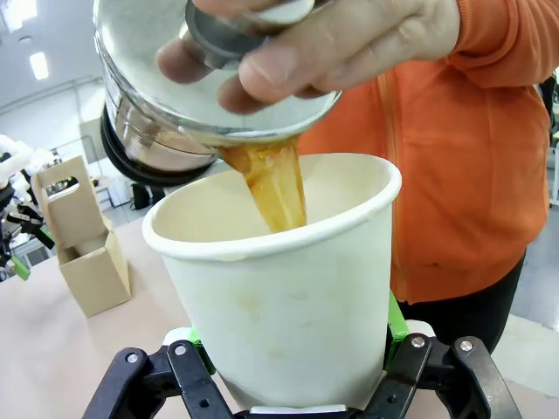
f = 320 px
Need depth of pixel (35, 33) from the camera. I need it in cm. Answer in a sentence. The camera sees pixel (35, 33) at a depth of 222 centimetres.
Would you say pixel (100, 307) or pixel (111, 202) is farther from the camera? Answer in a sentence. When pixel (100, 307) and pixel (111, 202) are compared by camera distance, the farther is pixel (111, 202).
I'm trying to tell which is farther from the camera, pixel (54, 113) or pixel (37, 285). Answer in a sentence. For pixel (54, 113) versus pixel (37, 285), the deeper object is pixel (54, 113).
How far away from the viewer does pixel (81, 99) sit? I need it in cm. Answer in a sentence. The photo places pixel (81, 99) at a depth of 504 centimetres.
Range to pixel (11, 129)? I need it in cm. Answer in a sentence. The camera sees pixel (11, 129) at a depth of 424 centimetres.
